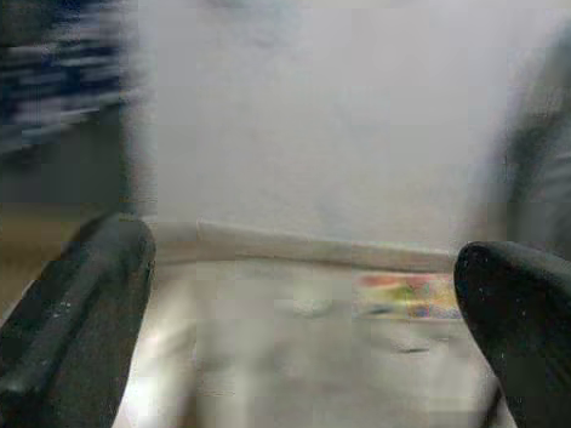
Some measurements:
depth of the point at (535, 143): 0.439 m
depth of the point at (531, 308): 0.077 m
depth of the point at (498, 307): 0.088 m
